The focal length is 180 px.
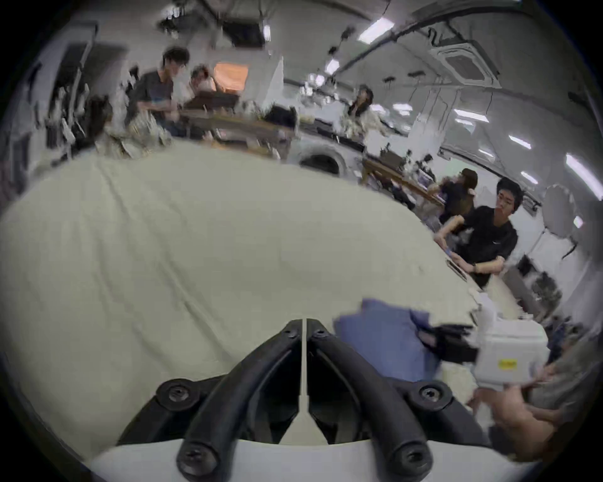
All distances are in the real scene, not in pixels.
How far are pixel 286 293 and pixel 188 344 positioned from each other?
140mm

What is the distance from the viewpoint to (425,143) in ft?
15.411

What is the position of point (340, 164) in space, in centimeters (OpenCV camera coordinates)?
(31.3, -61.7, 132.6)

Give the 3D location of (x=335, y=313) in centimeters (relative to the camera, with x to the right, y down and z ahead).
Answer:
(4.7, 10.1, 23.7)

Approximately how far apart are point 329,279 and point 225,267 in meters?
0.164

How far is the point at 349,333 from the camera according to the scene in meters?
0.206

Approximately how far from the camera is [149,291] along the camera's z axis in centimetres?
15.5

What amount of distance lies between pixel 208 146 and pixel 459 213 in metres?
1.892

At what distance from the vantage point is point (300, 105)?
231.01 inches

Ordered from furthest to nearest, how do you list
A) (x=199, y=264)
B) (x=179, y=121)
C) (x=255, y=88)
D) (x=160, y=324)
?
(x=255, y=88) > (x=179, y=121) > (x=199, y=264) > (x=160, y=324)

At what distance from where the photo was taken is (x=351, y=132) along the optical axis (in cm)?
128.3

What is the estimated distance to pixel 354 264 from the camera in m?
0.345

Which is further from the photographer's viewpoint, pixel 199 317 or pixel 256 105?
pixel 256 105

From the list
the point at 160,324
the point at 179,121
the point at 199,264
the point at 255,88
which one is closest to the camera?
the point at 160,324

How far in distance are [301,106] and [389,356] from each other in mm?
8016

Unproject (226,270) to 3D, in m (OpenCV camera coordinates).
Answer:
(-0.103, 0.039, 0.229)

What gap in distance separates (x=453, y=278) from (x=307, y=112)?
25.561ft

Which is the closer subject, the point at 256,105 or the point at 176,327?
the point at 176,327

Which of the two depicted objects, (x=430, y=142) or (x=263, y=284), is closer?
(x=263, y=284)

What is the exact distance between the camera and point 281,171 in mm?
712

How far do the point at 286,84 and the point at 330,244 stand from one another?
7.851 metres

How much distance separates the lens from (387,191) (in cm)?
444.6

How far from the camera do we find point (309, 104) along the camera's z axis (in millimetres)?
5887
